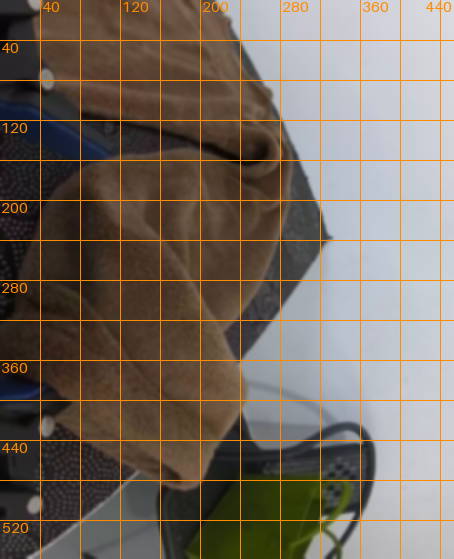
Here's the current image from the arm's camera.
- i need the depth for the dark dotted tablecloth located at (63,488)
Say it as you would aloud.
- ten centimetres
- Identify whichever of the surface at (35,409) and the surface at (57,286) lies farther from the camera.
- the surface at (57,286)
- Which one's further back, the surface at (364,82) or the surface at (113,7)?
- the surface at (364,82)
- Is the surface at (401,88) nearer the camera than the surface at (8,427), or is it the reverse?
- the surface at (8,427)
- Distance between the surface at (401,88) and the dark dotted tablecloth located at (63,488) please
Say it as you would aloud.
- seventy-seven centimetres
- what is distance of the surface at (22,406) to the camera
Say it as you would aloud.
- six centimetres
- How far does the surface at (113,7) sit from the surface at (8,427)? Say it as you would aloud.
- thirty-one centimetres
